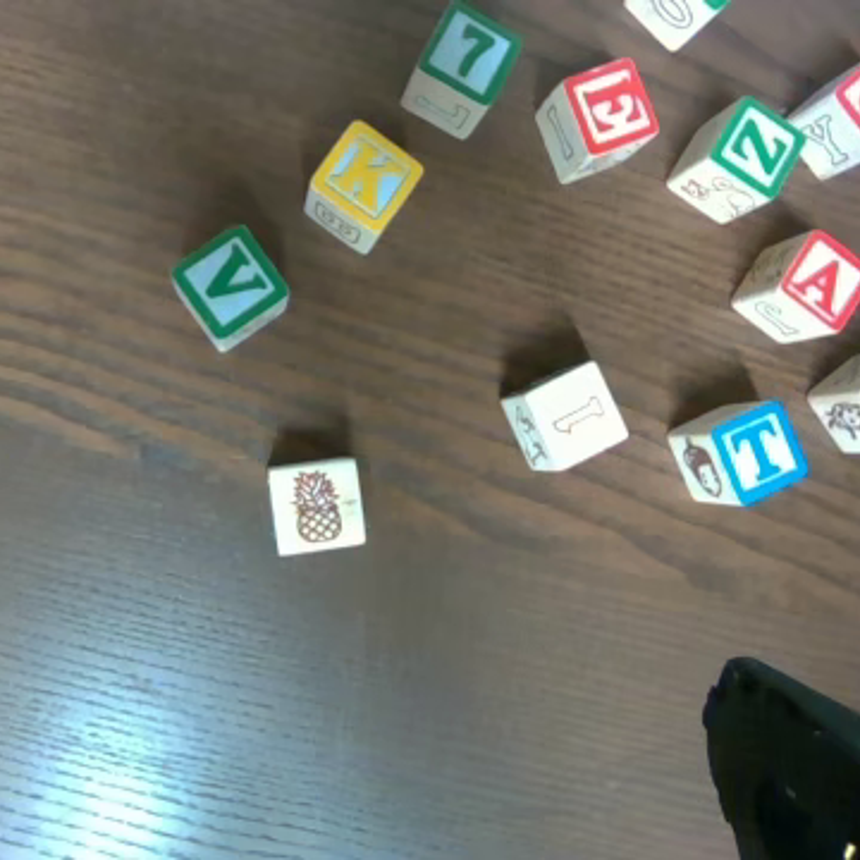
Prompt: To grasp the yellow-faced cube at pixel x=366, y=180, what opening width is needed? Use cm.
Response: 3.0 cm

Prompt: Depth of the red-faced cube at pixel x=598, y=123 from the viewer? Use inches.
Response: 11.0 in

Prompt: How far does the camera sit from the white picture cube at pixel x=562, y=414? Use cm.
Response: 27.3 cm

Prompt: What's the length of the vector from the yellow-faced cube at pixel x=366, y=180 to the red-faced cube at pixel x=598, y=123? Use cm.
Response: 8.8 cm

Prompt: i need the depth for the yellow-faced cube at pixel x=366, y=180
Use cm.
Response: 26.8 cm

